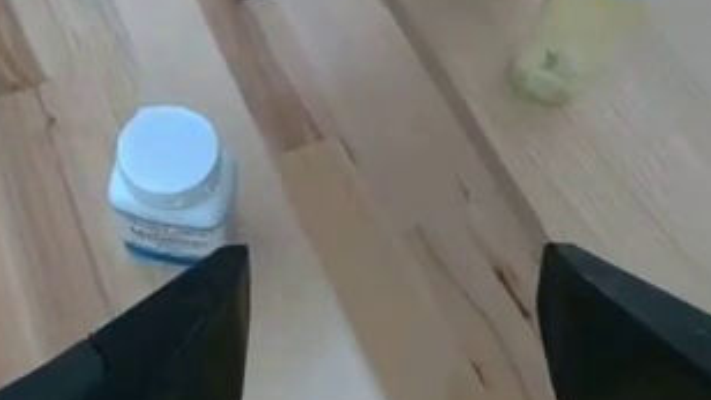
How far is point (241, 188) from me, looking through this camera in m?
Answer:
0.379
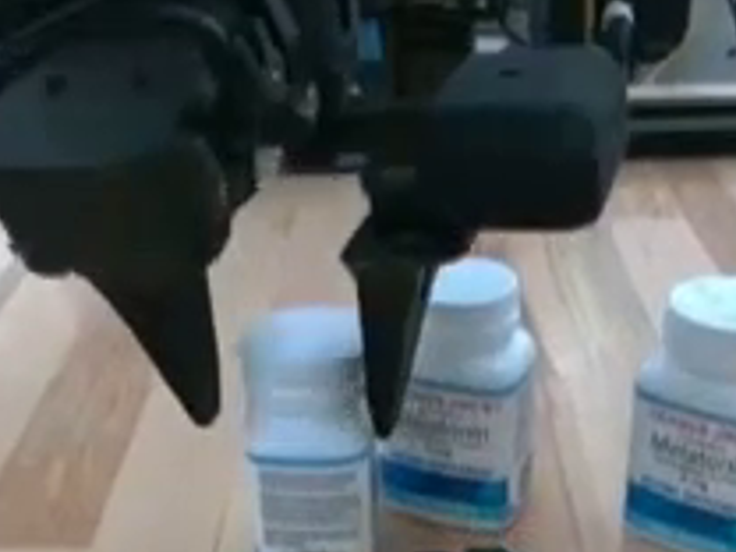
How far is point (624, 256) from me, looking through this camera in m?
Answer:
0.598
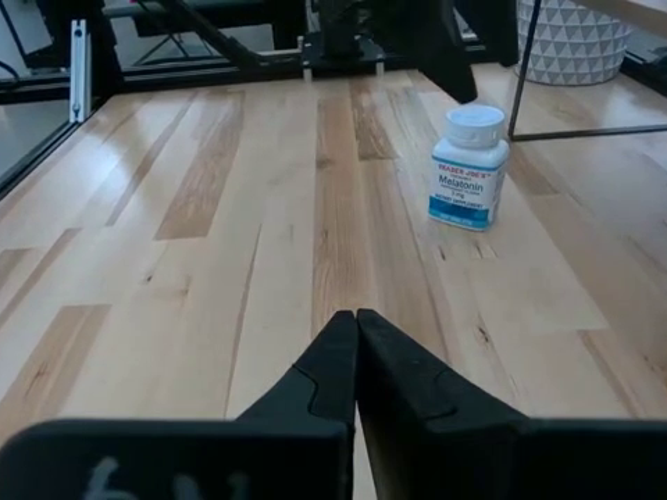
How far is point (260, 57) from me, looking through this camera in m?
Answer:
0.687
